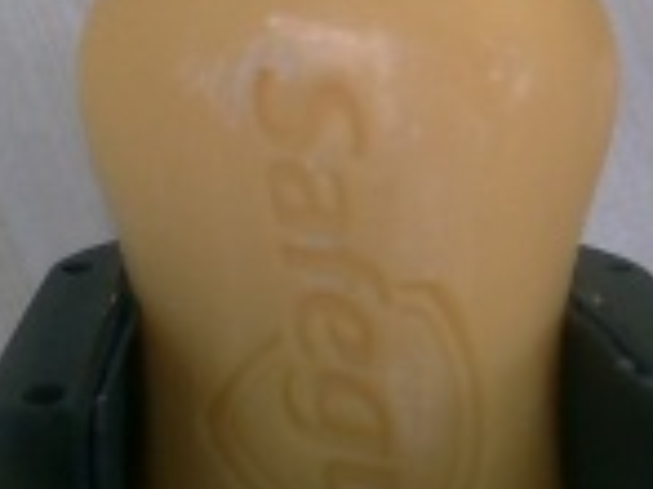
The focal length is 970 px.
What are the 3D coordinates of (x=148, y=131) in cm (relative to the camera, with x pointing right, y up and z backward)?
(-1.4, 0.9, -7.7)

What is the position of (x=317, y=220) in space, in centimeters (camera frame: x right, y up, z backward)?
(-0.1, 0.2, -7.5)

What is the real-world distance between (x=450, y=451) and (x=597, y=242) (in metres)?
0.056

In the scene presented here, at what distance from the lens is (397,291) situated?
0.076 metres

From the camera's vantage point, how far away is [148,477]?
84 millimetres

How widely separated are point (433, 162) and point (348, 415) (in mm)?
21

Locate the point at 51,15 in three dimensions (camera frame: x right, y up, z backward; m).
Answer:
(-0.036, 0.030, -0.124)

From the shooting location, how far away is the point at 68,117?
0.124m

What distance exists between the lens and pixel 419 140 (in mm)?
75

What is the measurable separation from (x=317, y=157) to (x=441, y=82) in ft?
0.036

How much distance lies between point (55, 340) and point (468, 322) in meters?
0.034

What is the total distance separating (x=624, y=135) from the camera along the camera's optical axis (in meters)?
0.125

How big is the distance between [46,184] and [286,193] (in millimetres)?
60

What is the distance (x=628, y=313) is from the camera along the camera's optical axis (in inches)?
3.34

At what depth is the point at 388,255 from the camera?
0.247ft

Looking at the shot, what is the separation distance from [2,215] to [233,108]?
0.061 metres

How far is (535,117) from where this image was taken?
78 millimetres

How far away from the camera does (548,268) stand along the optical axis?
83 mm
